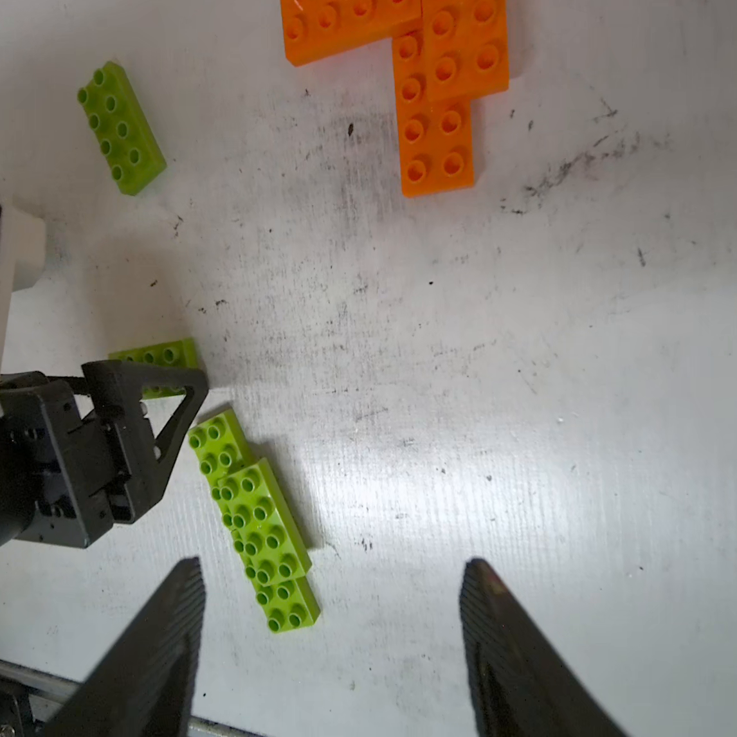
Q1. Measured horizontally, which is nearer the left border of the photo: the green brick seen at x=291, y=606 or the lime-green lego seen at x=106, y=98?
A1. The lime-green lego

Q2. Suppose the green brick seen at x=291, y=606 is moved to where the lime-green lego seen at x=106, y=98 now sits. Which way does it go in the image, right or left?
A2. Left

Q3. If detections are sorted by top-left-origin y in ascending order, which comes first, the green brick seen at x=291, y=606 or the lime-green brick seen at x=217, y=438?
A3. The lime-green brick

